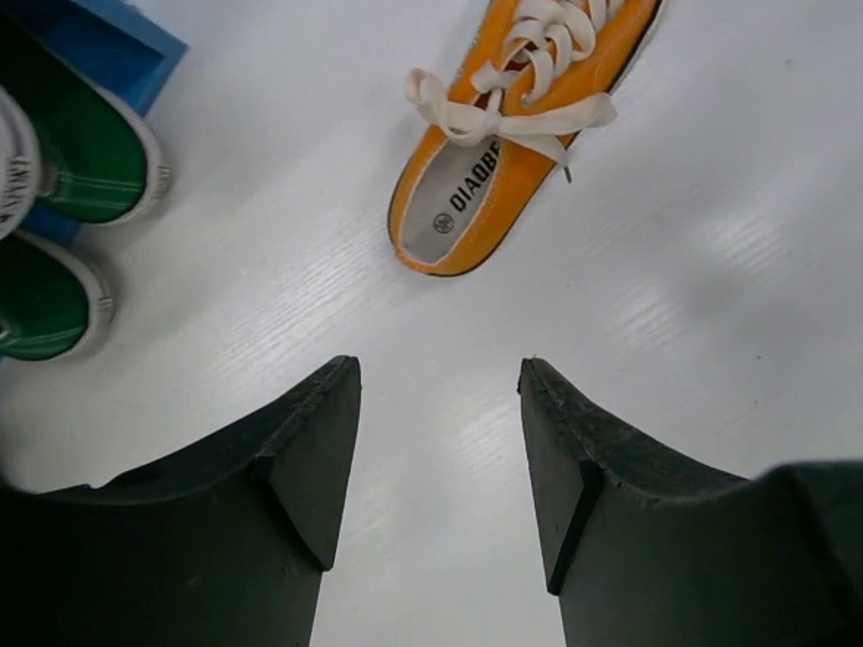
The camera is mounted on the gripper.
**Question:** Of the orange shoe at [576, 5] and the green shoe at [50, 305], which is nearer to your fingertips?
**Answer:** The nearer one: the orange shoe.

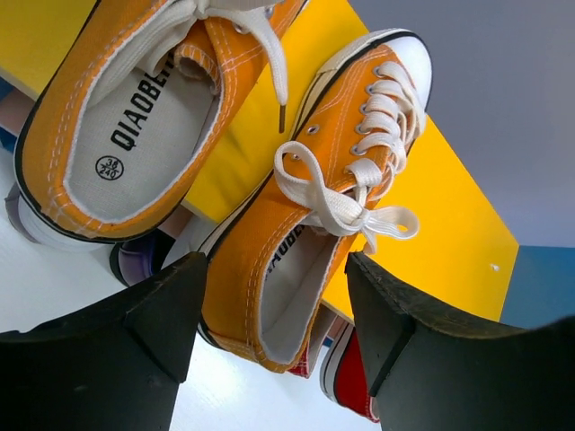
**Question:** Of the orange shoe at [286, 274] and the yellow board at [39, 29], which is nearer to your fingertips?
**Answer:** The nearer one: the orange shoe.

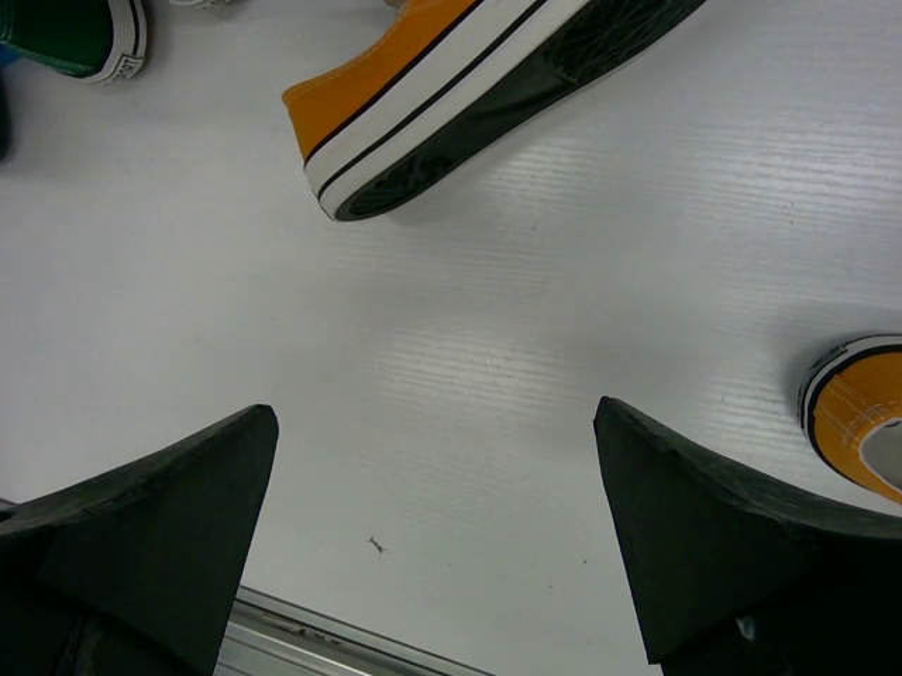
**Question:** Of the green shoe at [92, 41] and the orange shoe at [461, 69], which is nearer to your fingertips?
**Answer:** The nearer one: the orange shoe.

